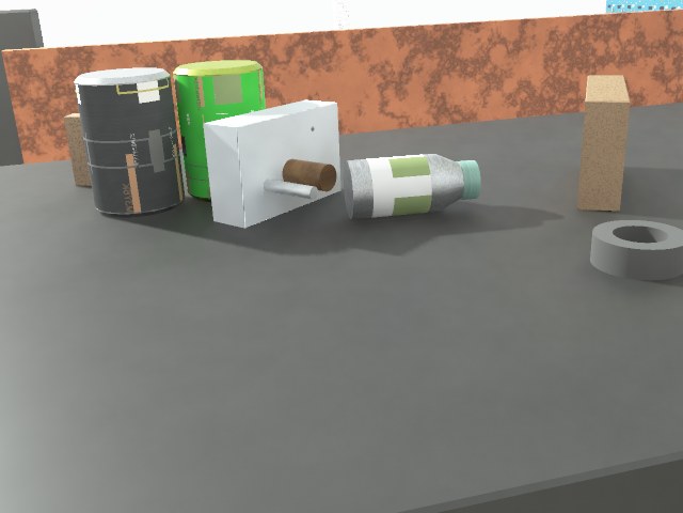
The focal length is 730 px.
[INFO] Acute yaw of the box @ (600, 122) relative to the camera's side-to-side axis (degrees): 72
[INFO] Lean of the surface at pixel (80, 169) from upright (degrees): 0
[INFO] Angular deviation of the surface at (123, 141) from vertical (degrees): 0
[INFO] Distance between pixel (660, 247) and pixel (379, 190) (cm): 19.7
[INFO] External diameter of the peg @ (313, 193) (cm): 0.9
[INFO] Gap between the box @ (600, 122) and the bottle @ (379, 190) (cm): 7.3
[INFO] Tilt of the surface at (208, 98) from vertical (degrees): 0
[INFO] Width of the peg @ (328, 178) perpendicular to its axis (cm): 2.1
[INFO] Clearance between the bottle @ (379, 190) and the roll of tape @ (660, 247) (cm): 11.1
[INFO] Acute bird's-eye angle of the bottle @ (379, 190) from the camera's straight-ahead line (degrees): 82
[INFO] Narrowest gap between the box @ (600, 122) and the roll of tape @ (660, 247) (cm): 7.8
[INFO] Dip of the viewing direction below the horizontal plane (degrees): 21
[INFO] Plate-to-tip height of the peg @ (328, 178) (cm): 3.8
